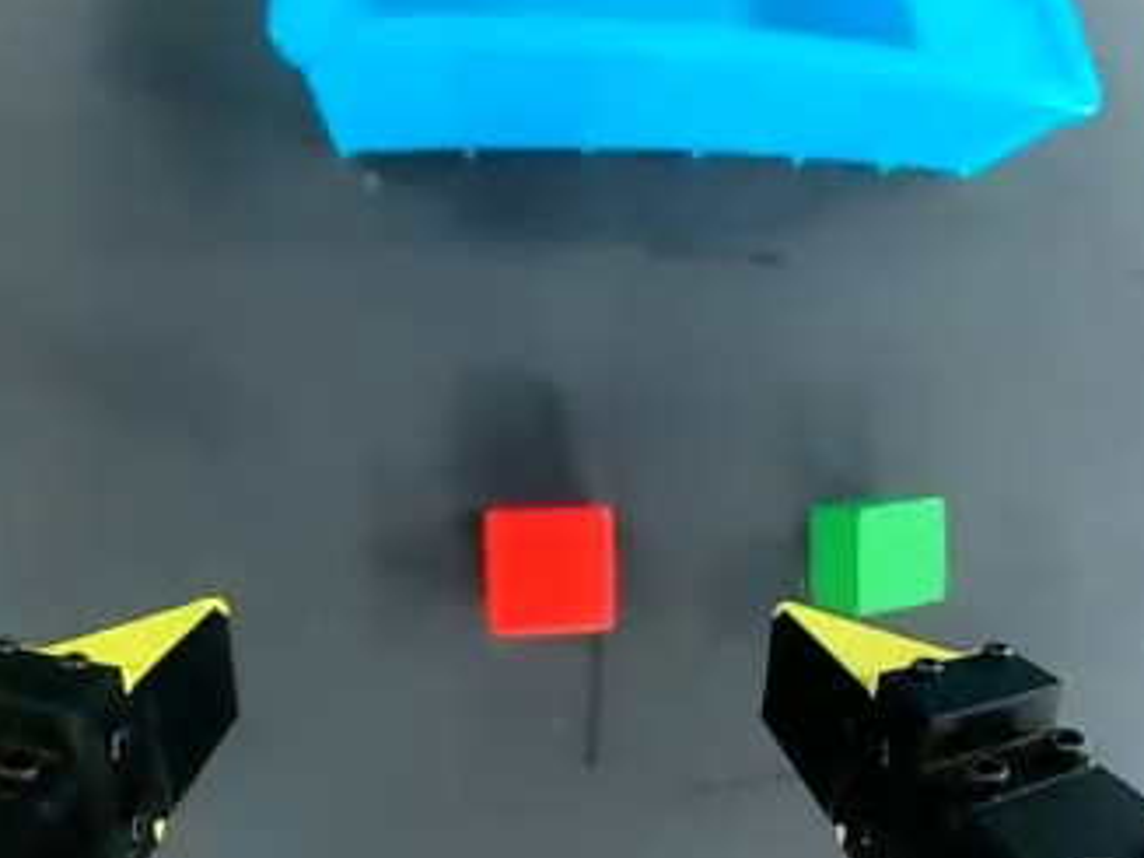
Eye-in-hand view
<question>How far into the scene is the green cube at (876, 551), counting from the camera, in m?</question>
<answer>Around 0.173 m.</answer>
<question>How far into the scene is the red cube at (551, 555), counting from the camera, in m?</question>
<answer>Around 0.170 m.</answer>
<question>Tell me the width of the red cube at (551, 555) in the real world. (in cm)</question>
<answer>I'd say 3.0 cm.</answer>
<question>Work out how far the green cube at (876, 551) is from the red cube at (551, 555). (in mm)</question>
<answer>Just about 88 mm.</answer>
